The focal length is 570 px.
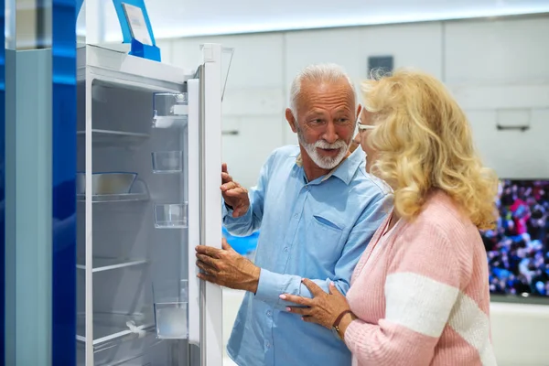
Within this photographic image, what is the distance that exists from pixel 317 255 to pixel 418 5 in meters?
2.60

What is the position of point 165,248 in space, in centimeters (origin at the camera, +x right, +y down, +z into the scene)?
(-39, 23, 203)

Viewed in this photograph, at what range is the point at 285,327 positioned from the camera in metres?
1.83

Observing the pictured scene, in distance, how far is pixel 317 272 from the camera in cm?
182

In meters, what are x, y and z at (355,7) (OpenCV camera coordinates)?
(0.56, -1.21, 3.92)

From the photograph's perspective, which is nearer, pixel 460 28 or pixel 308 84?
pixel 308 84

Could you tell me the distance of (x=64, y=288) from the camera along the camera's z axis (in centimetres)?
148

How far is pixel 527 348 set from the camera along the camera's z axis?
358 cm

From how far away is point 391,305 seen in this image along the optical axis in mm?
1300

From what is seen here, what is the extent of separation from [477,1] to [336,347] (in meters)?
2.88

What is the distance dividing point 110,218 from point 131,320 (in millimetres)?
373

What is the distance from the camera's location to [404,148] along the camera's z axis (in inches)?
52.6

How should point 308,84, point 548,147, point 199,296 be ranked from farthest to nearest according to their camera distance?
point 548,147 → point 308,84 → point 199,296

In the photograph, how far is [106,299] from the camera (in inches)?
81.4

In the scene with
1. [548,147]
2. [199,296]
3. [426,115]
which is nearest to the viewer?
[426,115]

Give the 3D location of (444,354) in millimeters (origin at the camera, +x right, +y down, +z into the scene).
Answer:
(404, 408, 1356)

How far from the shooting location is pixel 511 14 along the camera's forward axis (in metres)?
3.79

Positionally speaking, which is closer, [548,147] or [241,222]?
[241,222]

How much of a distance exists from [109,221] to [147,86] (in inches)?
22.4

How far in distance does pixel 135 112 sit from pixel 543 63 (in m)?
2.93

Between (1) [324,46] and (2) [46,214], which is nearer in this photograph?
(2) [46,214]

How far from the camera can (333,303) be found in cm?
156

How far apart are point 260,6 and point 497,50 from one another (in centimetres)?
165
